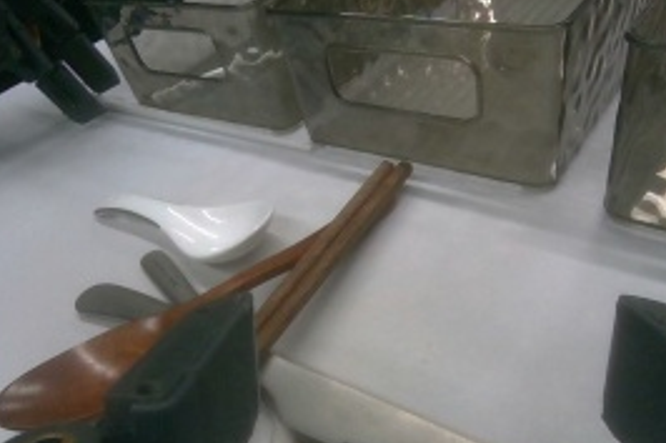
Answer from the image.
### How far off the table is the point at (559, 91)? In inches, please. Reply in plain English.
It's 1.9 in up.

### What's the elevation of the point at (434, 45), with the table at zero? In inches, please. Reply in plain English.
Its height is 2.6 in.

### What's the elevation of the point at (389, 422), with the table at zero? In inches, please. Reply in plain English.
Its height is 0.7 in.

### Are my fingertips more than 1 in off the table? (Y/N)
Y.

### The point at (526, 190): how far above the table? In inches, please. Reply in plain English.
It's 0.0 in up.

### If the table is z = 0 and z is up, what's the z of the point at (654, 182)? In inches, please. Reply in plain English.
Its height is 1.0 in.

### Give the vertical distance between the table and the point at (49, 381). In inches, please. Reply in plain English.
Its height is 1.2 in.

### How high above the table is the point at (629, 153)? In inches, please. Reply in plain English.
It's 1.4 in up.

